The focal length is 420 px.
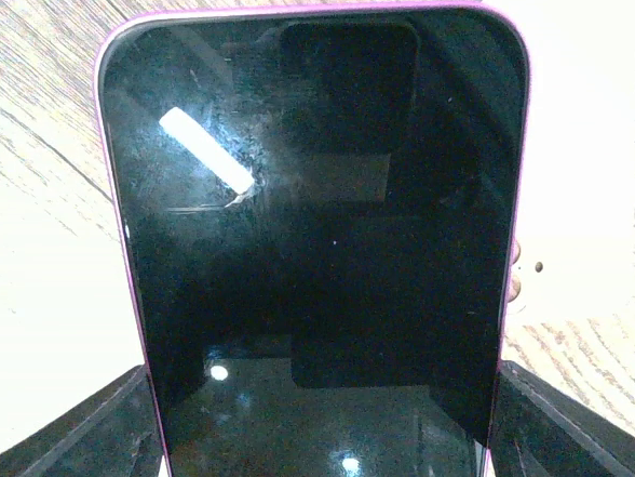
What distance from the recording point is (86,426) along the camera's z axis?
68 mm

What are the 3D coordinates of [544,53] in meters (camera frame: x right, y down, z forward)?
(0.109, -0.088, 0.198)

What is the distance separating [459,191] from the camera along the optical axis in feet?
0.235

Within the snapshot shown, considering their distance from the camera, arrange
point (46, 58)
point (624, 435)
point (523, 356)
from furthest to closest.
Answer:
point (523, 356), point (46, 58), point (624, 435)

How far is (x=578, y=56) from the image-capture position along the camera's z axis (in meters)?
0.201

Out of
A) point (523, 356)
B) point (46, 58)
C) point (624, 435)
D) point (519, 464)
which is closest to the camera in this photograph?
point (624, 435)

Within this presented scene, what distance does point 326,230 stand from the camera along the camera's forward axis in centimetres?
7.4

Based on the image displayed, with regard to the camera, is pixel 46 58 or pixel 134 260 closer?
pixel 134 260

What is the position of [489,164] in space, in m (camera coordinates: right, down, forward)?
(0.029, -0.012, 0.070)

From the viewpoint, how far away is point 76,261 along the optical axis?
17.6 centimetres

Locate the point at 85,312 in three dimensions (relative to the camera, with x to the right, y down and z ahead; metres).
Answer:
(-0.097, 0.031, 0.178)

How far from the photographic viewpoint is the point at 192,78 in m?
0.066

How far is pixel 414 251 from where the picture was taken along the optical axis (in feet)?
0.246

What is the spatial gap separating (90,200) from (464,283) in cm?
15.8

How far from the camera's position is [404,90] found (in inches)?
2.64

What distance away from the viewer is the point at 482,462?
9.0 centimetres

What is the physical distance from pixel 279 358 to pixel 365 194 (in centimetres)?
3.5

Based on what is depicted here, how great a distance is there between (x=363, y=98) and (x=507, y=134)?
0.024 metres

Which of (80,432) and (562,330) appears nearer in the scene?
(80,432)

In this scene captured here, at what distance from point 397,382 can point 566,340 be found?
0.566 ft

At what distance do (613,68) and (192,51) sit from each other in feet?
0.736

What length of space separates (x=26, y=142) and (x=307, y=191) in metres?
0.155
